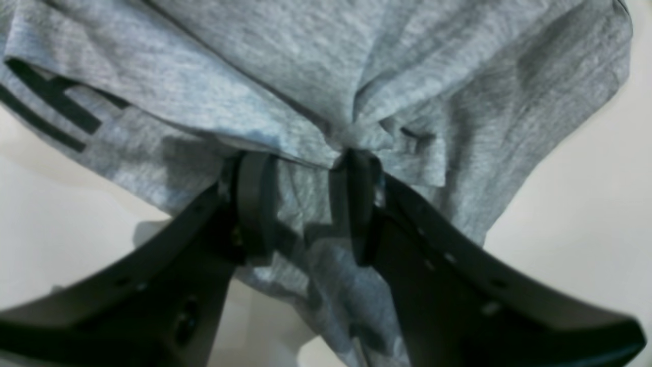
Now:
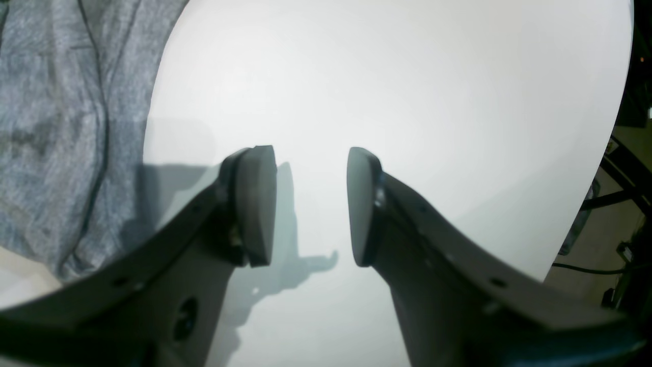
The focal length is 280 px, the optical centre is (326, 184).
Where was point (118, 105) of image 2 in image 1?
hidden
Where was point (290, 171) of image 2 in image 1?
hidden
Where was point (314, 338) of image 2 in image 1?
out of view
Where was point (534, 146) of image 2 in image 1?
out of view
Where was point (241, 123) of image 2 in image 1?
hidden
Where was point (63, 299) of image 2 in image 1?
on the gripper
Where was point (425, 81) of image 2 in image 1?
[637, 179]
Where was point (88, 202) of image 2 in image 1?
hidden
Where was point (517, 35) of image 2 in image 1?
out of view
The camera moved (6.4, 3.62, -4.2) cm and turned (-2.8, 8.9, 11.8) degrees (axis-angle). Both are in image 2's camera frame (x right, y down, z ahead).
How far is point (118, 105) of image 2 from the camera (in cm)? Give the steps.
Same point in image 1: hidden, so can't triangulate
Depth by eye ≈ 15.0 cm
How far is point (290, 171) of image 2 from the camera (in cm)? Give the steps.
Same point in image 1: hidden, so can't triangulate
Depth by eye ≈ 19.3 cm
